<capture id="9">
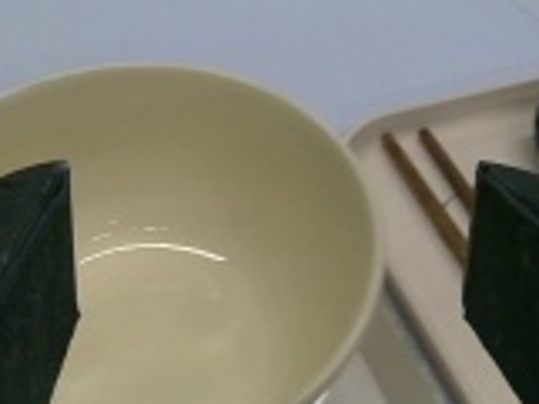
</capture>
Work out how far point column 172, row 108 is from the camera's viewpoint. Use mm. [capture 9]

210 mm.

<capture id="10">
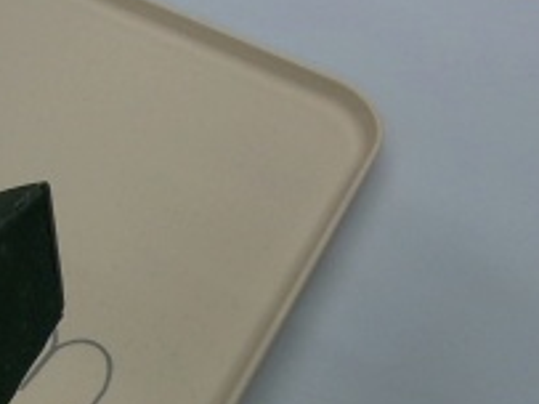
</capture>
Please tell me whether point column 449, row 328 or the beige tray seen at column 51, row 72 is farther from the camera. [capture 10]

The beige tray seen at column 51, row 72.

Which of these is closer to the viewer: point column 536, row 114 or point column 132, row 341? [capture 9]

Point column 132, row 341.

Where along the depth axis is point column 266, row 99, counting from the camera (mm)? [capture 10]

276 mm.

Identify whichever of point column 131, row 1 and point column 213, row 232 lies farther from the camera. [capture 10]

Point column 131, row 1.

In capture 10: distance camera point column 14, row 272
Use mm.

82 mm.

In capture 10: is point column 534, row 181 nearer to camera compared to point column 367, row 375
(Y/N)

N.

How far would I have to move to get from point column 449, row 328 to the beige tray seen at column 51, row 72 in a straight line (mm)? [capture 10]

210 mm.

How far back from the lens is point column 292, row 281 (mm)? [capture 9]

206 mm.

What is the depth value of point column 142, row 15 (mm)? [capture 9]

334 mm.

